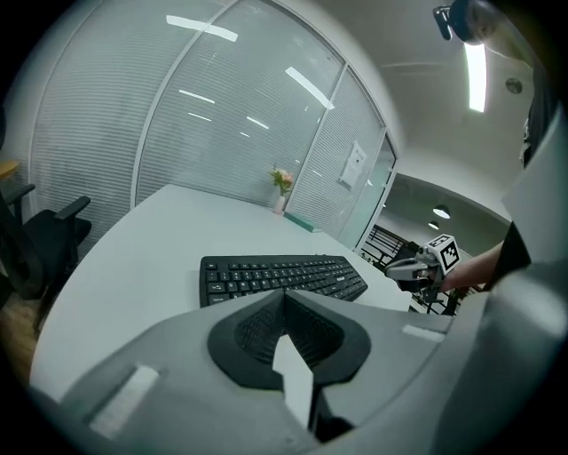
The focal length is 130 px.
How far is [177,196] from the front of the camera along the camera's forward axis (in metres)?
0.521

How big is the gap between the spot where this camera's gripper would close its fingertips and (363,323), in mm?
63

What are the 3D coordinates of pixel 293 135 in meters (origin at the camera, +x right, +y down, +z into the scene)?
(0.055, -0.688, 0.895)

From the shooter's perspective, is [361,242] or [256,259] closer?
[256,259]

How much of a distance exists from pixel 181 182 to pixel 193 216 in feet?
1.449

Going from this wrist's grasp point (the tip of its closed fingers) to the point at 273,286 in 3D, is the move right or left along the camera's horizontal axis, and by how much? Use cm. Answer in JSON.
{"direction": "left", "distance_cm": 3.0}

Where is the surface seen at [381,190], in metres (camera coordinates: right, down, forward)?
(1.730, -0.655, 2.091)

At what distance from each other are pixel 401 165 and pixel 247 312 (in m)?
3.244

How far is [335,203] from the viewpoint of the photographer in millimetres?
1488

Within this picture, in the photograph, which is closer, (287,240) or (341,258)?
(341,258)

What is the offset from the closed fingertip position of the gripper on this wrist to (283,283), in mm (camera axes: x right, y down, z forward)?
(-13, 56, 138)

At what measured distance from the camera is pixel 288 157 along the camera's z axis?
0.964 meters

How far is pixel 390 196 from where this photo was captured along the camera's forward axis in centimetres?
364.3

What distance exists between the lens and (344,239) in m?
2.025

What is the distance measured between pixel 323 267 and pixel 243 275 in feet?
0.708

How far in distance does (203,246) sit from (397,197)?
16.525 feet

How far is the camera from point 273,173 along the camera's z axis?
2.835ft

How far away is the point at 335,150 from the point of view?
1155 millimetres

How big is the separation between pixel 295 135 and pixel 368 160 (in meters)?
1.202

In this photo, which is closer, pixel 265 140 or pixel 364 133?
pixel 265 140

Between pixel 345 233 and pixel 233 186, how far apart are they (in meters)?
1.727

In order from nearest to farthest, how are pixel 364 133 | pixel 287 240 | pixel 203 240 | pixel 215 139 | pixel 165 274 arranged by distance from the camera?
1. pixel 165 274
2. pixel 203 240
3. pixel 287 240
4. pixel 215 139
5. pixel 364 133

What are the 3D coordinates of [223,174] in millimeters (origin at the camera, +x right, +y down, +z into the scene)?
(-405, -336, 785)

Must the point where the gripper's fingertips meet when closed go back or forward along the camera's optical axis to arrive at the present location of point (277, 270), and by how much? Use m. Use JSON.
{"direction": "forward", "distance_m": 0.164}

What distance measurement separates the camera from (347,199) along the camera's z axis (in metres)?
1.583

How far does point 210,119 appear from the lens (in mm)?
594

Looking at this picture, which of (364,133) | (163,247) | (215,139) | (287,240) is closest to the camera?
(163,247)
